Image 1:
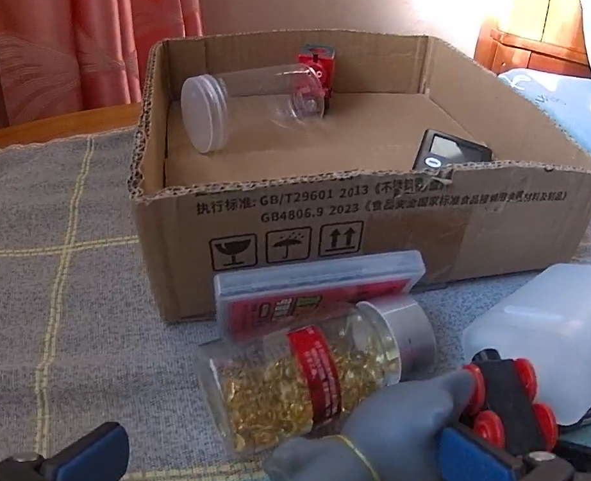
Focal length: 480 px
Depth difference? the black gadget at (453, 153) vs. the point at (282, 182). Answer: 0.130 metres
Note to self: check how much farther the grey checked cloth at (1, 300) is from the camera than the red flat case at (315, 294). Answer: 0.038 metres
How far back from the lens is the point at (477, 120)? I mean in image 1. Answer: 0.359 metres
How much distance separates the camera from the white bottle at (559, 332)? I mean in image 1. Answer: 0.160 metres
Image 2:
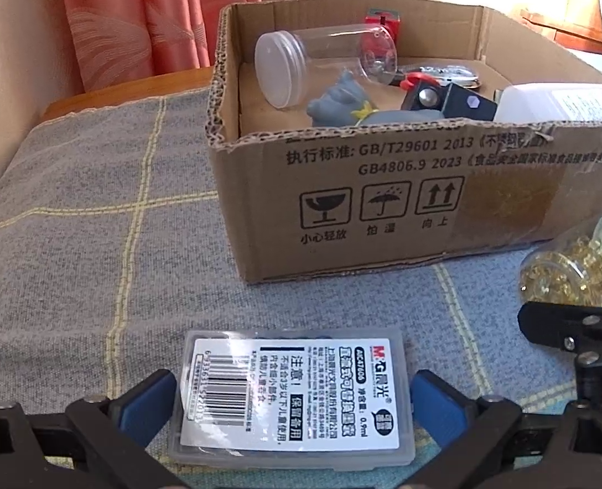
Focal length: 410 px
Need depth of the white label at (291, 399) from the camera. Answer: 0.139 metres
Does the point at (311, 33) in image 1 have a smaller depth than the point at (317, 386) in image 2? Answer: no
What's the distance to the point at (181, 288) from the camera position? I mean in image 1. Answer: 0.211 metres
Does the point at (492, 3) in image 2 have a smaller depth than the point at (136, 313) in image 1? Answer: no
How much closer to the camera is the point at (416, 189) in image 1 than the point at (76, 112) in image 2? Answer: 0.125 metres
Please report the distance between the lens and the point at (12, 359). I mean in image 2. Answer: 0.151 metres
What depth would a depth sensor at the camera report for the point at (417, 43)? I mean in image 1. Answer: 0.411 metres
